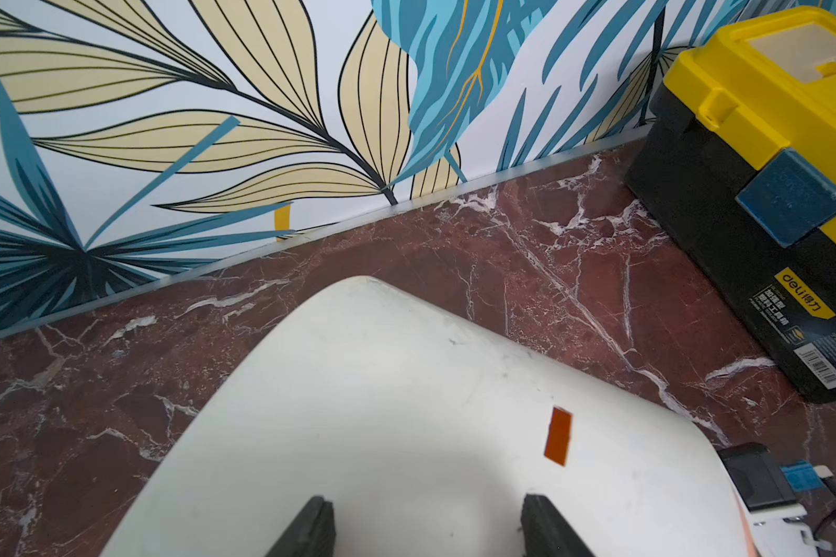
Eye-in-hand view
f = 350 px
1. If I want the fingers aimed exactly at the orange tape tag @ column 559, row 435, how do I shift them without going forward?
Move the gripper 1.7 inches right and 0.1 inches up.
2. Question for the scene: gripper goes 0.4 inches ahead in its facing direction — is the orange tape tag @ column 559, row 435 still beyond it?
yes
